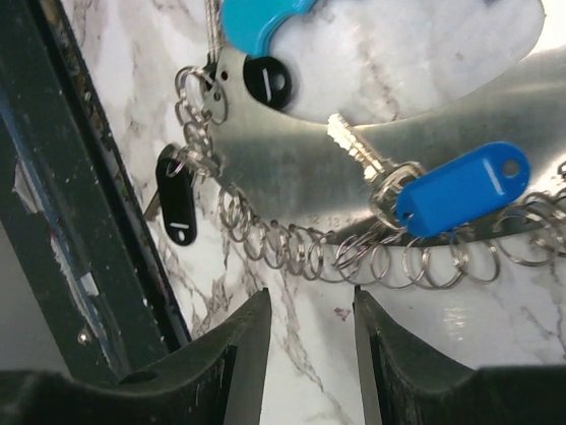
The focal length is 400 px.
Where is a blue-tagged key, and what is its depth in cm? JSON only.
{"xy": [486, 178], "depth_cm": 13.9}
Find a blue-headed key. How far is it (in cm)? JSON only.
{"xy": [251, 20], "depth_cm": 16.0}
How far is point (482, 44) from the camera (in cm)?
13.5
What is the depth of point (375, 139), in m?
0.159
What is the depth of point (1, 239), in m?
0.309
